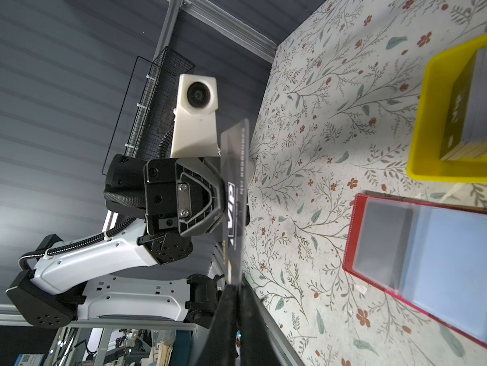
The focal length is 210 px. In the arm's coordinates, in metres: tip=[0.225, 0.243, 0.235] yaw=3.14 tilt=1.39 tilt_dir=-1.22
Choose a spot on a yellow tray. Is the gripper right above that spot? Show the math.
Yellow tray: pixel (439, 83)
Going straight down, the gripper lands at: (470, 332)
Offset right in the image ~ 0.102 m (measured parallel to the ground, though from here the point appears left of the landing spot)
Offset up in the image ~ 0.190 m
Image right, in the arm's axes = (cos(yaw), sin(yaw)) = (cos(3.14), sin(3.14)) = (-1.000, 0.002)
Image up, in the arm's axes = (-sin(yaw), cos(yaw)) = (-0.002, -1.000)
Move = offset right * image right + offset up * image up = 0.102 * (-1.000, 0.002) + 0.190 * (-0.002, -1.000) = (-0.102, -0.190) m
New position = tip + move = (0.225, 0.243) + (-0.102, -0.190) = (0.123, 0.053) m
Length of the move = sqrt((-0.102)**2 + (-0.190)**2) = 0.216 m
Lined up (within 0.02 m)? 0.216 >= 0.02, so no
